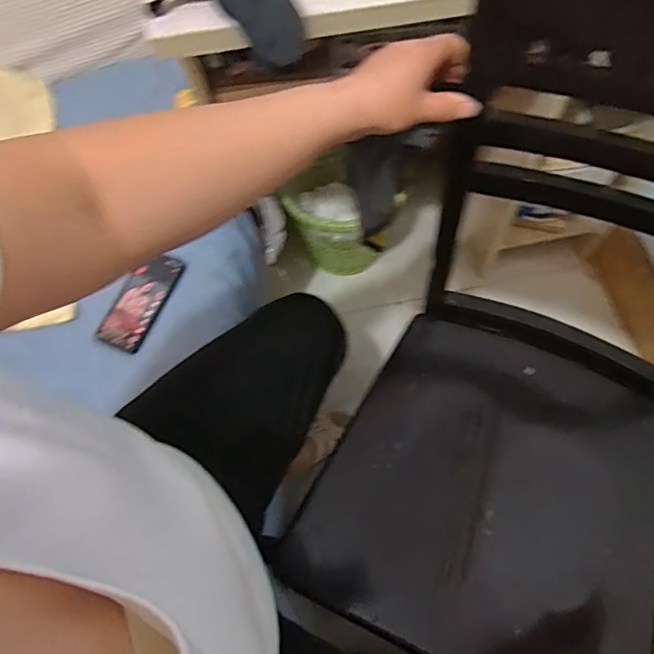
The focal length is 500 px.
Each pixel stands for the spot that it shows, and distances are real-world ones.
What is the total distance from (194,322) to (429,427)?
0.357m

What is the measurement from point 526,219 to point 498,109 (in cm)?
67.2

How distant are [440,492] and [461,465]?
0.041 meters

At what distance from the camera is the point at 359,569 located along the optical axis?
55.7 cm

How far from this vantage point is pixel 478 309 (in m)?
0.677

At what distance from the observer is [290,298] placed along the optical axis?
2.183 ft

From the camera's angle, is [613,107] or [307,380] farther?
[307,380]

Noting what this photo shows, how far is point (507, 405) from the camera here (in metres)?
0.682

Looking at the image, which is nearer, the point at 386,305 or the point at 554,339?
the point at 554,339

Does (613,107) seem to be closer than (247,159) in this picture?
No

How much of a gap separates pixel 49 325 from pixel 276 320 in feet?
1.101

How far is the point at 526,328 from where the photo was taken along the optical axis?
0.668m

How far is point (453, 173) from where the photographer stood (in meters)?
0.495

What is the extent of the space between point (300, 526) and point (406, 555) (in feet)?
0.421

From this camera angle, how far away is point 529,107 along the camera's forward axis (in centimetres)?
42.5

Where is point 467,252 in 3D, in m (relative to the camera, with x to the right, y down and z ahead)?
(0.319, -0.169, 1.122)

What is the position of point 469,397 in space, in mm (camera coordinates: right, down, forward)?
(189, 94, 650)

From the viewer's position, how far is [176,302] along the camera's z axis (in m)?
0.718

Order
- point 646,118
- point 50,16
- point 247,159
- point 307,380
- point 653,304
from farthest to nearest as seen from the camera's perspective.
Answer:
point 653,304
point 50,16
point 307,380
point 646,118
point 247,159

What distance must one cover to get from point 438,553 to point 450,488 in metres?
0.072

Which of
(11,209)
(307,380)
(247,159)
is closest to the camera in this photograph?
(11,209)

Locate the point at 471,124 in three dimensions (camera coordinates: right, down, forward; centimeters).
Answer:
(12.9, -18.1, 44.4)

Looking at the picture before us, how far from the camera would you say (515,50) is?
403 mm
